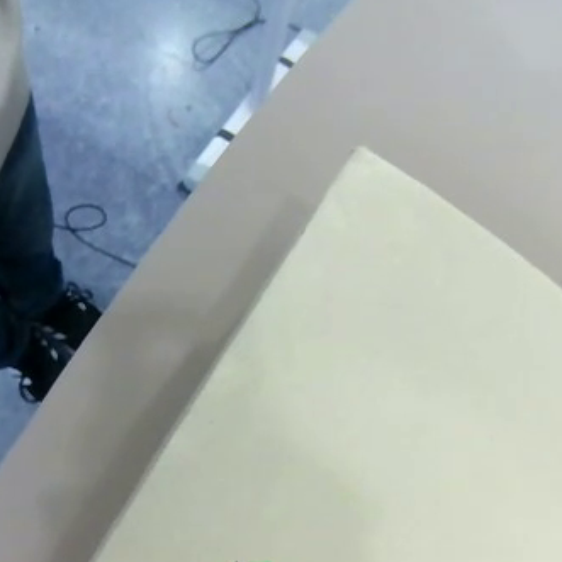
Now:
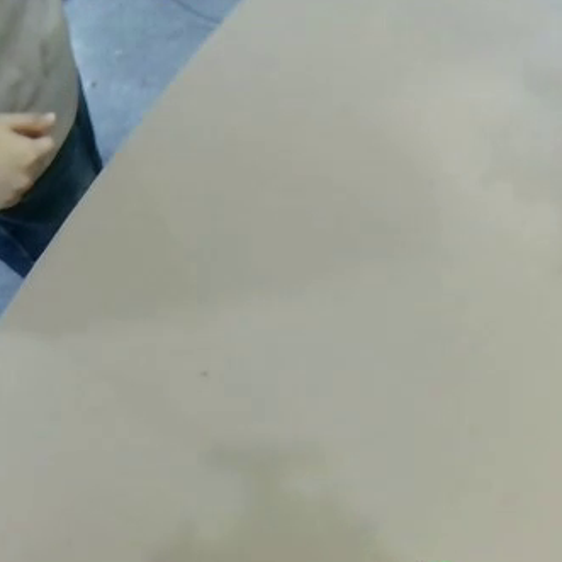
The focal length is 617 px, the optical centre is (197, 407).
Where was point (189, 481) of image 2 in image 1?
out of view
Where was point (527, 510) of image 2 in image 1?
out of view
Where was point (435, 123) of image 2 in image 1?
out of view
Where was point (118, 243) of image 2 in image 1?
[137, 438]
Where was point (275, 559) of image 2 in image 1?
out of view
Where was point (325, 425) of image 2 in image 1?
out of view
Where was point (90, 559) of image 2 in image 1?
out of view
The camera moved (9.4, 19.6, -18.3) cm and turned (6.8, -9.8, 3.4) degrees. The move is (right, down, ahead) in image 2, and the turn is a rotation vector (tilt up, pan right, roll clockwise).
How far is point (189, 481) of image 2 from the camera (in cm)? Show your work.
Match in image 1: out of view, so can't triangulate
Estimated depth ≈ 47.1 cm
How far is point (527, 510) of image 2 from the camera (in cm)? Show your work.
Match in image 1: out of view, so can't triangulate
Estimated depth ≈ 43.2 cm
